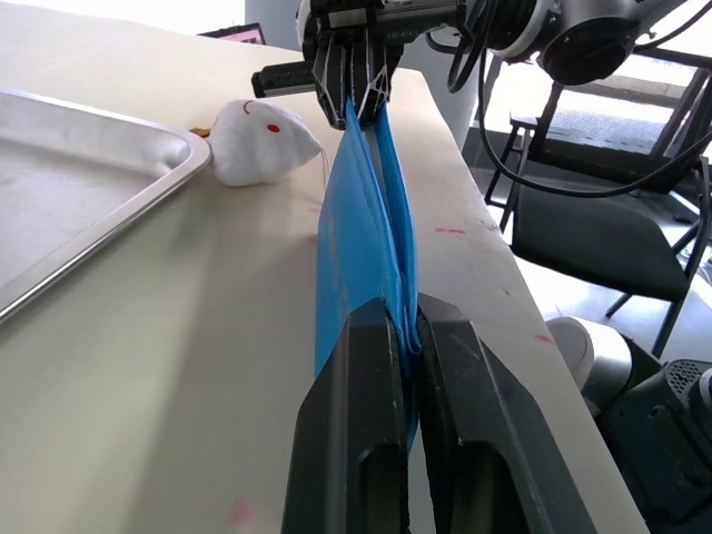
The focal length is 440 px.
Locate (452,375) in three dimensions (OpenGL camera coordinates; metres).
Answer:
(0.015, -0.017, -0.067)

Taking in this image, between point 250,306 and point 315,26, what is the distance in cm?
14.2

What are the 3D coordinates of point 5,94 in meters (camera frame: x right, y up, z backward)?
(-0.232, 0.113, -0.283)

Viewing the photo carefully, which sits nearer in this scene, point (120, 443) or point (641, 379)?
point (120, 443)

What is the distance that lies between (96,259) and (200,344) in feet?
0.27

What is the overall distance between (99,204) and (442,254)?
20.3 centimetres

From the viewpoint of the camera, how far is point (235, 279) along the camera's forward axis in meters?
0.23

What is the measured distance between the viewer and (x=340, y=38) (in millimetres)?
213

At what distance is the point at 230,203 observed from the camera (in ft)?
0.94

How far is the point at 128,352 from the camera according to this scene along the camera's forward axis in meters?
0.18

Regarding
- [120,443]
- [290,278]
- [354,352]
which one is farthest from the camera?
[290,278]

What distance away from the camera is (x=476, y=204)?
0.33 meters

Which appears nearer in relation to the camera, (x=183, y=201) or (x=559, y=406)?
(x=559, y=406)

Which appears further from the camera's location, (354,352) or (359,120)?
(359,120)

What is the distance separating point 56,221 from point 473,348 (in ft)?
0.79

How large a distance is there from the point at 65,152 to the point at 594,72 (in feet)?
1.28

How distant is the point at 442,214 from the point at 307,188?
3.85 inches

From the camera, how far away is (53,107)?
28.2cm

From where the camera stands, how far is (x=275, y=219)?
27.8 cm

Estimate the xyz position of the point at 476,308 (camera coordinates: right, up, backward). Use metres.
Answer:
(0.062, -0.022, -0.228)

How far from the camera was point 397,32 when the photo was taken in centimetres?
21.1

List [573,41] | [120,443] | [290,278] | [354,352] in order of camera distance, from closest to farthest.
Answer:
[354,352]
[120,443]
[290,278]
[573,41]

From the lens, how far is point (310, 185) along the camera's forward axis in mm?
318
